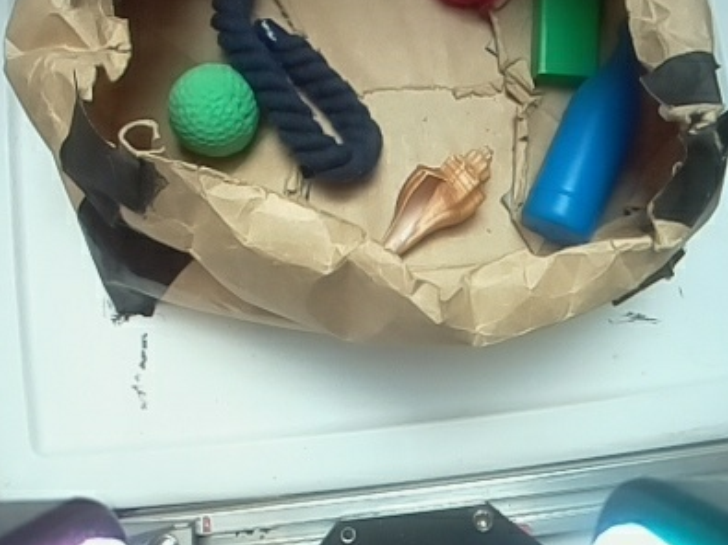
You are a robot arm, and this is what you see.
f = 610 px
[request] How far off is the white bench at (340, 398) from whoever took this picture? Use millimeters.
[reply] approx. 290 mm
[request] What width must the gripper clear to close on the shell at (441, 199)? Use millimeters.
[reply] approx. 33 mm
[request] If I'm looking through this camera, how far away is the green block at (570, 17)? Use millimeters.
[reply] approx. 288 mm
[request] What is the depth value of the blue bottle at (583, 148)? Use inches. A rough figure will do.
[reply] approx. 11 in
